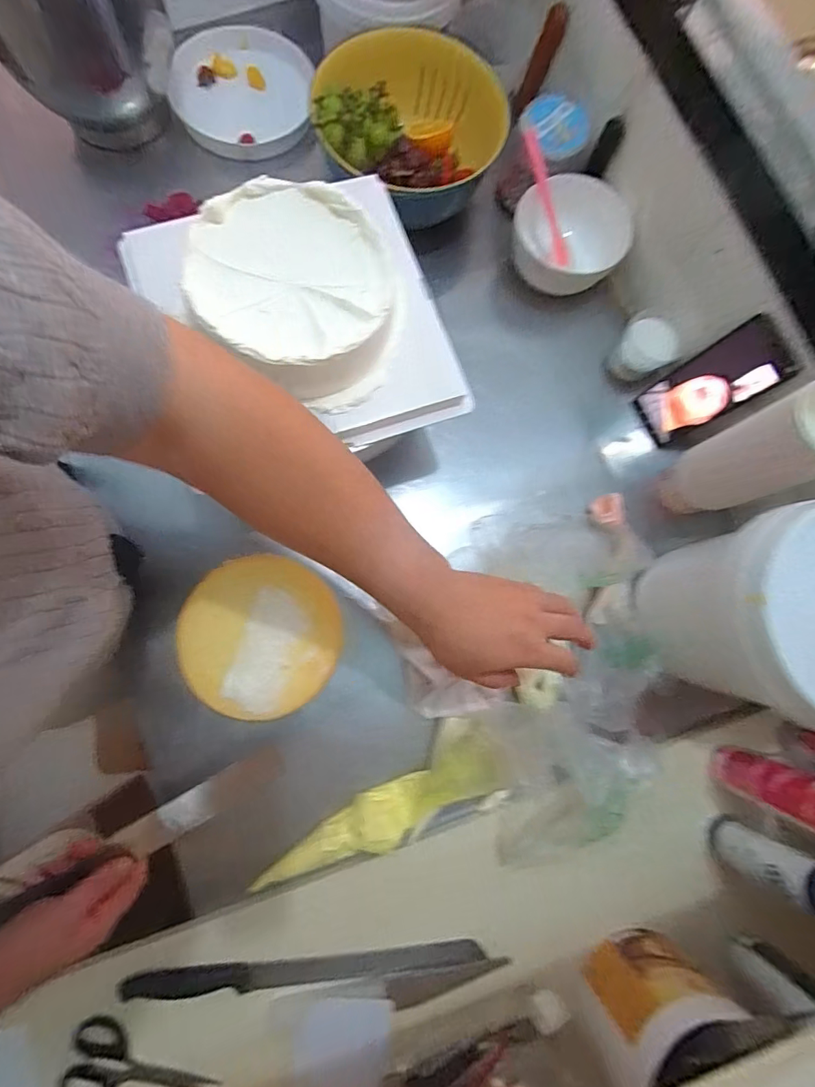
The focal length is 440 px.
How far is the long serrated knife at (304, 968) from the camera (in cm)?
45.1
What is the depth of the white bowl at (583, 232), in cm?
59.3
